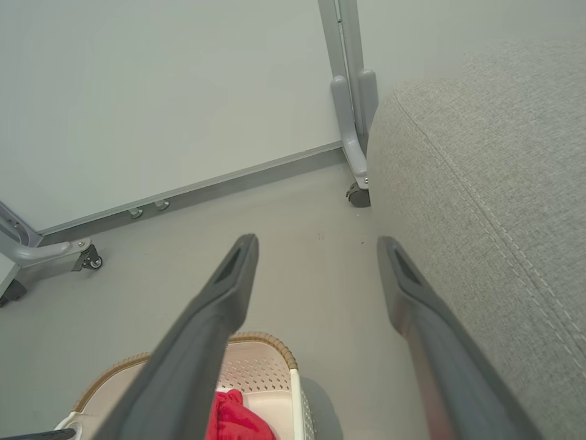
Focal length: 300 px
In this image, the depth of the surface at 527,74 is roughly 24.7 centimeters.
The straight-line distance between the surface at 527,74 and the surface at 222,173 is 70.3 centimeters.
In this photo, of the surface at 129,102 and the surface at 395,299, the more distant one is the surface at 129,102.
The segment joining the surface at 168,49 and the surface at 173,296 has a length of 52.7 centimeters.
